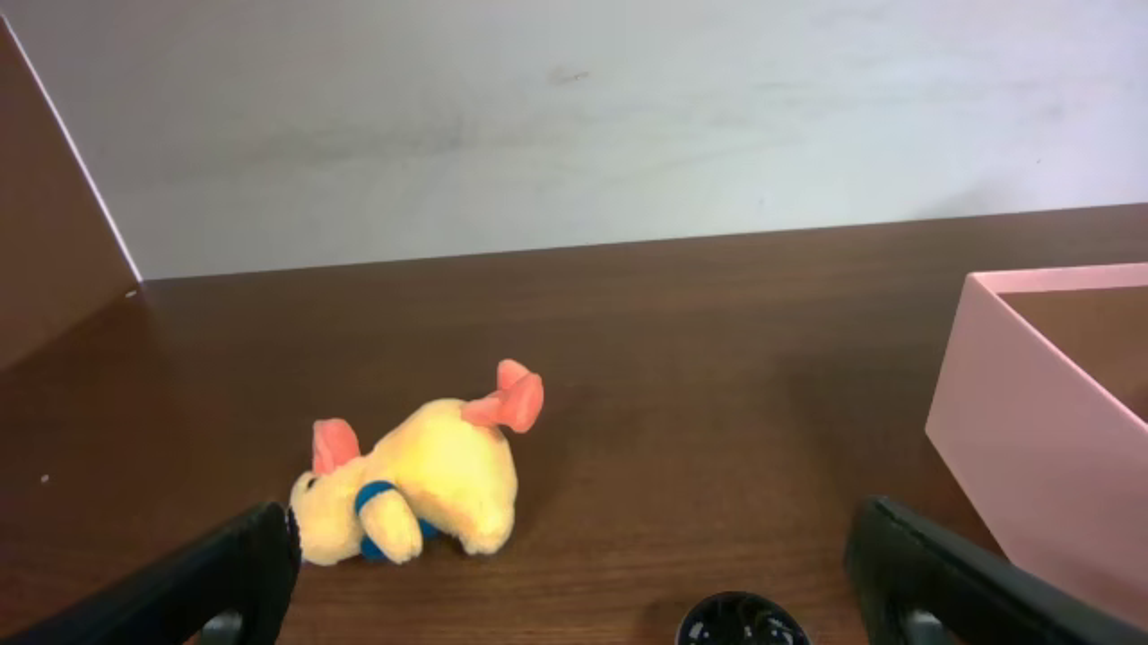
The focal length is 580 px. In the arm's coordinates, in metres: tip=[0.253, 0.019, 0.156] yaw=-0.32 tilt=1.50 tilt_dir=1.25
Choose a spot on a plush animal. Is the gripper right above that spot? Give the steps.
Plush animal: at (422, 493)
Spot straight below the gripper: below the image
Offset right in the image ≈ -0.087 m
Offset up in the image ≈ 0.140 m
Image right, in the arm's axes = (cos(yaw), sin(yaw)) = (cos(-0.32), sin(-0.32)) = (0.949, -0.315)
Image up, in the arm's axes = (-sin(yaw), cos(yaw)) = (0.315, 0.949)
Move = offset right × image right + offset up × image up = -0.087 × (0.949, -0.315) + 0.140 × (0.315, 0.949) = (-0.038, 0.160) m
Target = tip + move = (0.253, 0.019) + (-0.038, 0.160) = (0.215, 0.179) m
Distance to move = √((-0.038)² + 0.160²) = 0.164 m
Lined up (within 0.02 m)? 0.164 ≥ 0.02, so no
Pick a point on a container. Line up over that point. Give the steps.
Container: at (1025, 421)
Spot straight below the gripper: below the image
Offset right in the image ≈ 0.178 m
Offset up in the image ≈ 0.121 m
Image right, in the arm's axes = (cos(yaw), sin(yaw)) = (cos(-0.32), sin(-0.32)) = (0.949, -0.315)
Image up, in the arm's axes = (-sin(yaw), cos(yaw)) = (0.315, 0.949)
Move = offset right × image right + offset up × image up = 0.178 × (0.949, -0.315) + 0.121 × (0.315, 0.949) = (0.207, 0.059) m
Target = tip + move = (0.253, 0.019) + (0.207, 0.059) = (0.460, 0.078) m
Distance to move = √(0.207² + 0.059²) = 0.215 m
Already lined up (within 0.02 m)? 0.215 ≥ 0.02, so no
